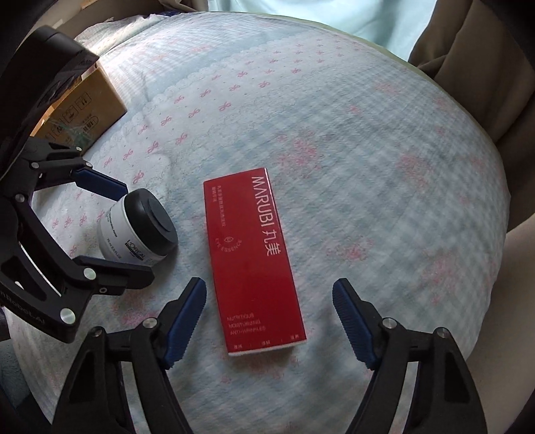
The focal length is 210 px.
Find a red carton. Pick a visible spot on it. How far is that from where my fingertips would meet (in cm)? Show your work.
Where the fingertips would meet: pixel (269, 285), depth ≈ 12.9 cm
Red carton: pixel (255, 288), depth ≈ 9.8 cm
Forward = object depth - fingertip depth = 9.8 - 12.9 = -3.1 cm
Right of the fingertips ≈ -0.7 cm
Down from the fingertips ≈ -0.7 cm
Distance = sqrt(forward^2 + right^2 + down^2) = sqrt((-3.1)^2 + (-0.7)^2 + (-0.7)^2) = 3.3 cm
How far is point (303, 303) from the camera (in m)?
0.128
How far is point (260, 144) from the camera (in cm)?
17.4
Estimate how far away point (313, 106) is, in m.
0.189
